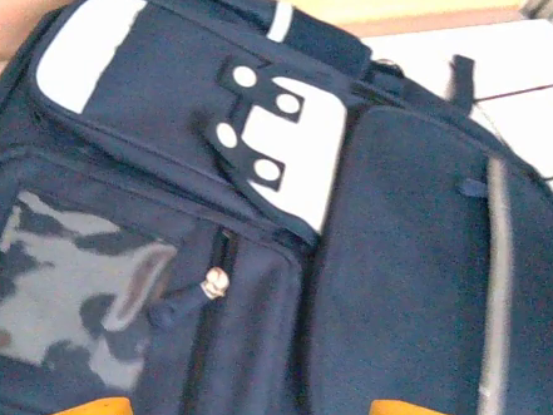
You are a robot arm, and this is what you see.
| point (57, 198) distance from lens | 24 centimetres |
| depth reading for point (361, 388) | 24 centimetres |
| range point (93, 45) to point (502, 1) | 53 centimetres |
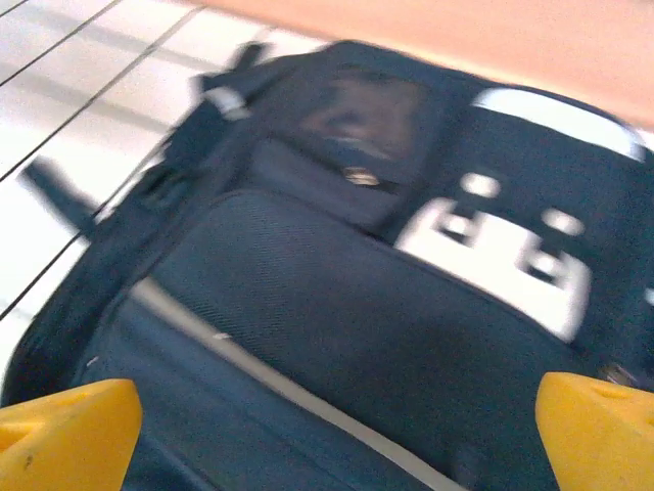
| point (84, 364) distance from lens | 22 centimetres |
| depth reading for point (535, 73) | 43 centimetres |
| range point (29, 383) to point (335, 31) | 47 centimetres |
